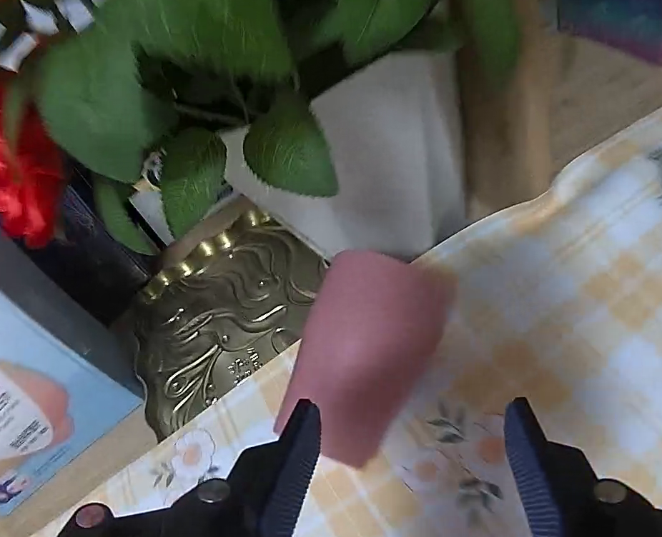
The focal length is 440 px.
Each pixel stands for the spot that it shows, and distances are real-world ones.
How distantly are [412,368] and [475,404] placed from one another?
0.043m

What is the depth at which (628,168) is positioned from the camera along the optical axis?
28.8 cm

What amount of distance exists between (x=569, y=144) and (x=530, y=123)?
0.550 feet

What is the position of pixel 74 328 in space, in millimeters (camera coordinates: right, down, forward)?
(-215, 45, 318)

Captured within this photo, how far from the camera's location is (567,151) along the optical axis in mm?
370

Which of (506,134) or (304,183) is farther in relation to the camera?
(506,134)

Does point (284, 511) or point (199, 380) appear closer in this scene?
point (284, 511)

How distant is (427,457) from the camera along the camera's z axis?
222 millimetres

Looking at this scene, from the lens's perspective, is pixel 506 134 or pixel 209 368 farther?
pixel 209 368

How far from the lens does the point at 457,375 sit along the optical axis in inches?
9.69

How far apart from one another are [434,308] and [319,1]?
16.7 cm

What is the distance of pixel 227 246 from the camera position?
0.447 m

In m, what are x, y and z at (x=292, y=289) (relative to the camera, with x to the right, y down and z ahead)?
(-0.034, 0.018, 0.377)

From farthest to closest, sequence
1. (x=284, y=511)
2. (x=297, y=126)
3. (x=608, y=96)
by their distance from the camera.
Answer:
(x=608, y=96), (x=297, y=126), (x=284, y=511)

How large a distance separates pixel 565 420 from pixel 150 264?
430 mm

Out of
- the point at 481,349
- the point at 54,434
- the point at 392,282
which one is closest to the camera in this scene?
the point at 392,282

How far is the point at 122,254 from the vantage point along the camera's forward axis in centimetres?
43.0

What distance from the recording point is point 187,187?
181mm

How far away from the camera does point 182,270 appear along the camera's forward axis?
45.0 cm

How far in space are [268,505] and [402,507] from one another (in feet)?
0.537

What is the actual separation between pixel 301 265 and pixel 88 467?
282mm

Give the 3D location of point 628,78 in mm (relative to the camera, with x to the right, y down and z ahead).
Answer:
(357, -250, 421)

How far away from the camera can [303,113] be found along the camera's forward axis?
15.4cm
